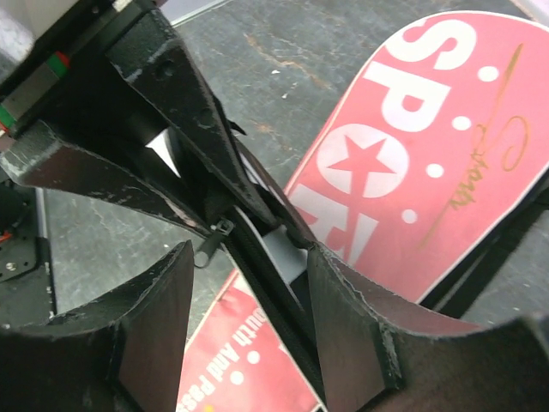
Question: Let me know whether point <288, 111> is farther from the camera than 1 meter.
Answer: no

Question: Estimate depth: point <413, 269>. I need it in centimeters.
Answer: roughly 39 centimeters

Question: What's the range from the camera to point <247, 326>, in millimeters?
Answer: roughly 369 millimeters

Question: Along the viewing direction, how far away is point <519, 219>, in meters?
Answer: roughly 0.39 meters

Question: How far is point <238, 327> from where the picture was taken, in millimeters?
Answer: roughly 369 millimeters

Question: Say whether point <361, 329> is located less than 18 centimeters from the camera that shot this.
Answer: yes

